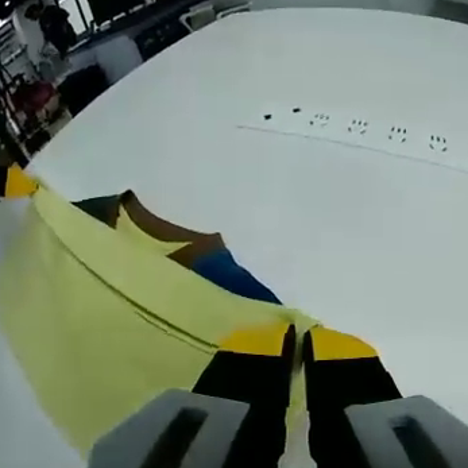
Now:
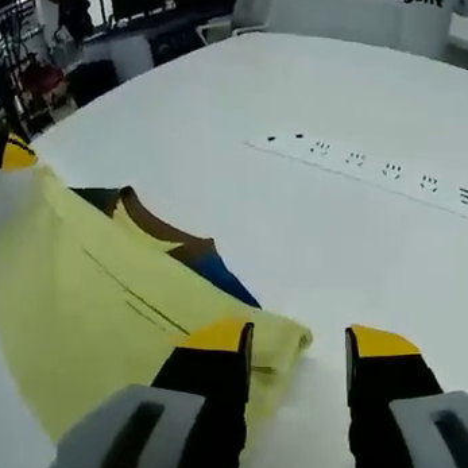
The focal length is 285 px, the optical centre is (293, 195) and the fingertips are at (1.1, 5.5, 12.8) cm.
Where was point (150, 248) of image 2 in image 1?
[155, 253]
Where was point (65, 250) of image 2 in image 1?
[74, 269]
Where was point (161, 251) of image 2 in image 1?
[165, 255]
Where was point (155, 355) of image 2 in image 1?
[177, 366]
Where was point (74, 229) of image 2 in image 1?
[80, 247]
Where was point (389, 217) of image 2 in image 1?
[399, 184]
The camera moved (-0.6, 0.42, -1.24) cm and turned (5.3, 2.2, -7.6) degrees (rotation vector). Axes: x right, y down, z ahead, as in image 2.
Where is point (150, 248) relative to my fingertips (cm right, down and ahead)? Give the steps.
Same point in image 1: (155, 253)
Lens distortion: large, but it mostly cancels out here
Corrected for the turn = (155, 253) rotated by (-5.3, -2.2, 7.6) degrees = (130, 262)
Disparity in x = 130 - 150 = -20 px
Pixels from centre = 130 - 293 = -163 px
Depth = (focal length · move right - pixels from centre · move ahead) / disparity = (285 · (-0.6) - (-163) · (-1.24)) / (-20) = (-171 - 202.12) / (-20) = -373.12 / (-20) = 18.7 cm
Right of the camera ≈ -10.6 cm
Down from the camera ≈ 3.9 cm
Offset = (right, down, depth) - fingertips = (-10.6, 3.9, 18.7) - (1.1, 5.5, 12.8) = (-11.7, -1.6, 5.9) cm
Between the fingers? no
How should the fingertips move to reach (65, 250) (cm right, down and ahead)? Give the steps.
Same point in image 1: (74, 269)
Lens distortion: large, but it mostly cancels out here
Corrected for the turn = (74, 269) rotated by (-5.3, -2.2, 7.6) degrees = (40, 268)
Disparity in x = 40 - 65 = -25 px
Pixels from centre = 40 - 293 = -253 px
Depth = (focal length · move right - pixels from centre · move ahead) / disparity = (285 · (-0.6) - (-253) · (-1.24)) / (-25) = (-171 - 313.72) / (-25) = -484.72 / (-25) = 19.4 cm
Right of the camera ≈ -20.8 cm
Down from the camera ≈ 5.0 cm
Offset = (right, down, depth) - fingertips = (-20.8, 5.0, 19.4) - (1.1, 5.5, 12.8) = (-21.9, -0.5, 6.6) cm
Between the fingers? no
